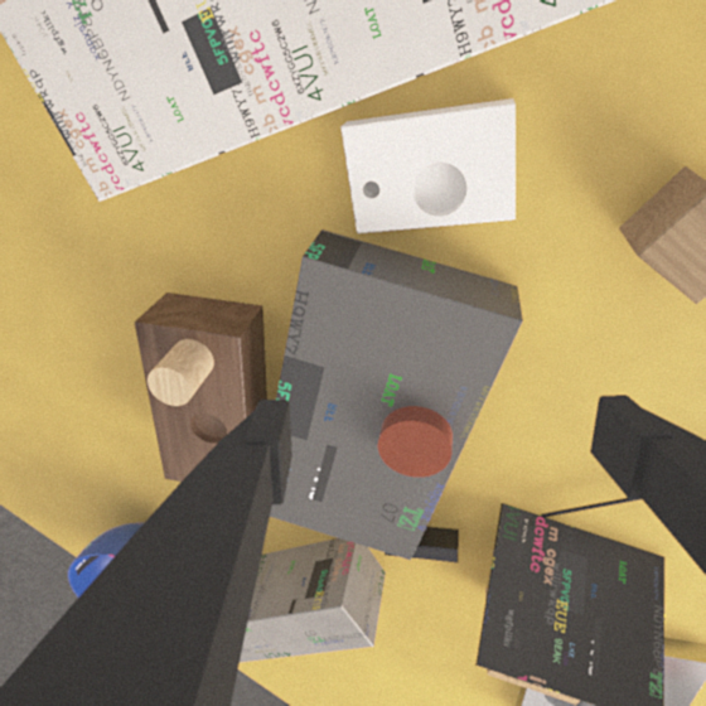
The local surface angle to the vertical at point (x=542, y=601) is 28 deg.
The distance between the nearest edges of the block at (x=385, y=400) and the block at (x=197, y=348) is 0.5 centimetres.
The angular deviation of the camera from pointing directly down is 34 deg.
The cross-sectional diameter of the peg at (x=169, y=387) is 2.6 centimetres.
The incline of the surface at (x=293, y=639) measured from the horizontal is 0 deg.
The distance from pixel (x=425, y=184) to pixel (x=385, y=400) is 12.2 centimetres.
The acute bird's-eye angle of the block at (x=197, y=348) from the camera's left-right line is 87 deg.
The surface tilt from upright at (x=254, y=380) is 0 deg.
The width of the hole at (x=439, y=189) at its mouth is 2.7 centimetres.
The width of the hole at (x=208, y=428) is 2.6 centimetres.
